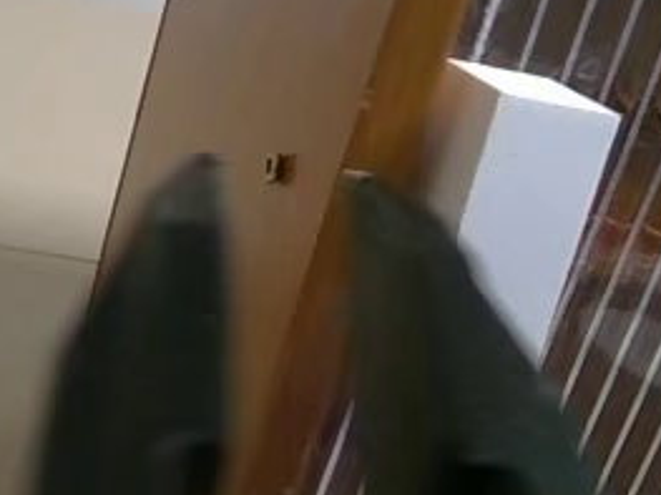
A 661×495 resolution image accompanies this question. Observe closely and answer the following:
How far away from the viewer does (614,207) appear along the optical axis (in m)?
0.142

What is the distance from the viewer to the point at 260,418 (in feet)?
0.412

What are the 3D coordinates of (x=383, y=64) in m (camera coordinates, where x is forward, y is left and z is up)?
(0.111, -0.006, 0.021)

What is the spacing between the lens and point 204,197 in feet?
0.336

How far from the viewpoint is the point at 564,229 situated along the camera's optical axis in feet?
0.389

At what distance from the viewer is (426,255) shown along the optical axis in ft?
0.314

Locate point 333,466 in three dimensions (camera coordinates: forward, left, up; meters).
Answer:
(0.133, 0.000, -0.028)

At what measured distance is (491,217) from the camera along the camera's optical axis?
0.113 meters

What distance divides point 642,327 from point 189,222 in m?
0.101

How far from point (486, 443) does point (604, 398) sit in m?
0.105

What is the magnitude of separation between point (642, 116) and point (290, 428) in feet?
0.203

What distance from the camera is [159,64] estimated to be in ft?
0.744

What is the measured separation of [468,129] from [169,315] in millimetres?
46

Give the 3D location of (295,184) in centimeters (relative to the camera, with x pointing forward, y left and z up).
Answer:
(12.6, 0.5, 0.8)

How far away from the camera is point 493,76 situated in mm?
115

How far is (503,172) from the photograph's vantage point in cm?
11.1
